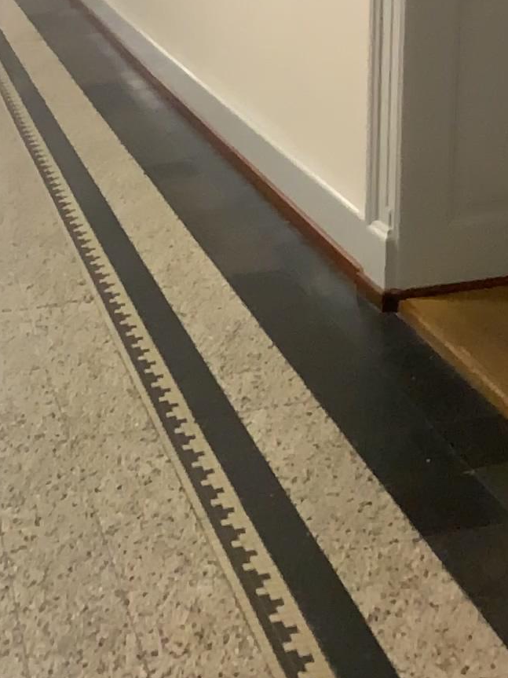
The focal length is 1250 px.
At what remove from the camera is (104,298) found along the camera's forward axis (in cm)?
367

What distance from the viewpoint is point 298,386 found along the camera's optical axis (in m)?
3.12

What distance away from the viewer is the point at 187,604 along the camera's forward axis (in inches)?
92.0

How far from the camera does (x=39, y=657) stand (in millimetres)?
2196

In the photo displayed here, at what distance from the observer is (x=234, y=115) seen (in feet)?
15.4

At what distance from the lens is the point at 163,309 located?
11.7 feet

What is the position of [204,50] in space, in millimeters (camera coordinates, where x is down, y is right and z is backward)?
(-1147, -196, -4935)

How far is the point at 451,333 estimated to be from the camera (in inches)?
131

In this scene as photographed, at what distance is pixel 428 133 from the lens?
328cm

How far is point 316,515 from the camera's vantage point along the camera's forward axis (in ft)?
8.52
